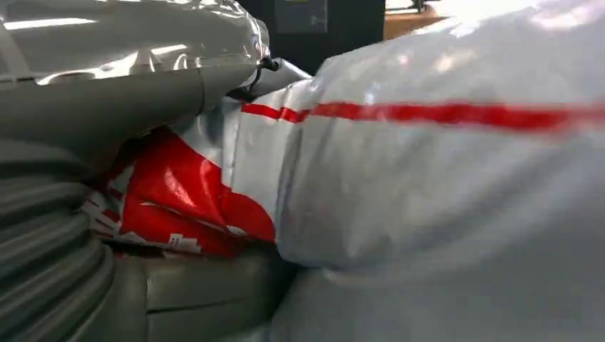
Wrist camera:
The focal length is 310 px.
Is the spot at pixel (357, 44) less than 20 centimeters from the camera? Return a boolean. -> False
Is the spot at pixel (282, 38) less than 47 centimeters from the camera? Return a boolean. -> True
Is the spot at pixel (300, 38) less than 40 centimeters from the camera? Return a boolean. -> True
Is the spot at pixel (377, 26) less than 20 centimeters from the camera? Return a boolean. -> False
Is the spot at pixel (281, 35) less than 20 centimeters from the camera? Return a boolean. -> False
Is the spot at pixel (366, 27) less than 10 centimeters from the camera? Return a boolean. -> False
